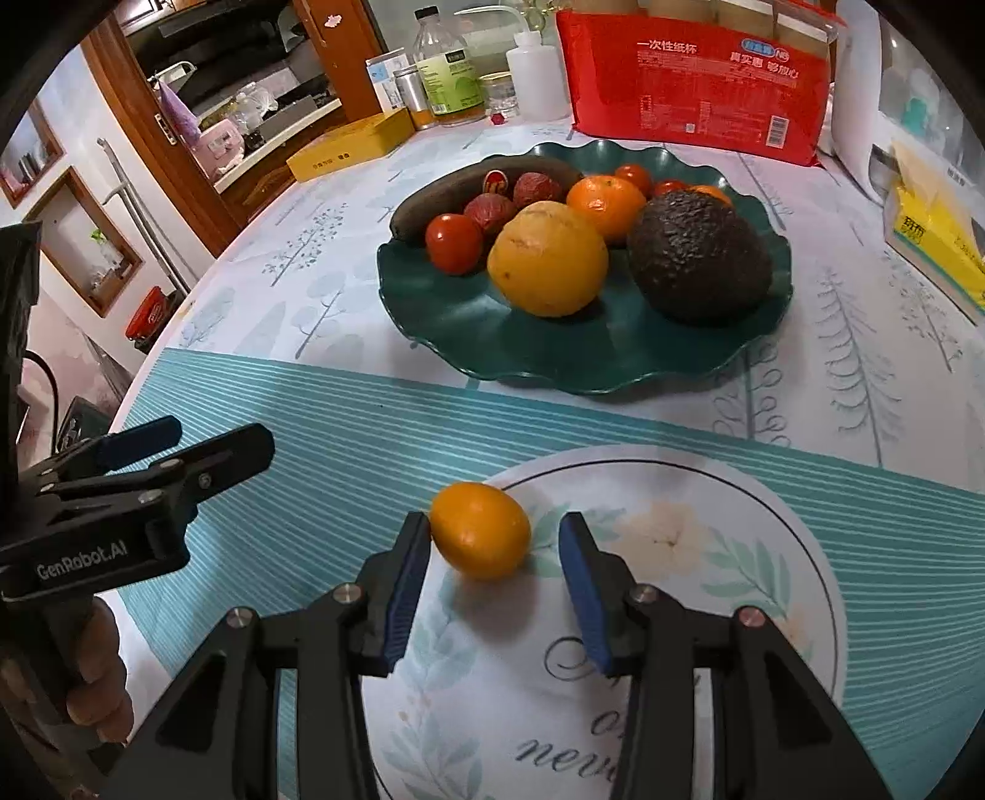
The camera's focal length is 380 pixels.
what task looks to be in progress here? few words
Picking up a small orange fruit
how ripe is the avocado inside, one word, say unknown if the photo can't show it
Unknown
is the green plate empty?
No, it has produce on it
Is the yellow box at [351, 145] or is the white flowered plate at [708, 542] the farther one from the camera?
yellow box
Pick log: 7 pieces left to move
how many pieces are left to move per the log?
7 pieces
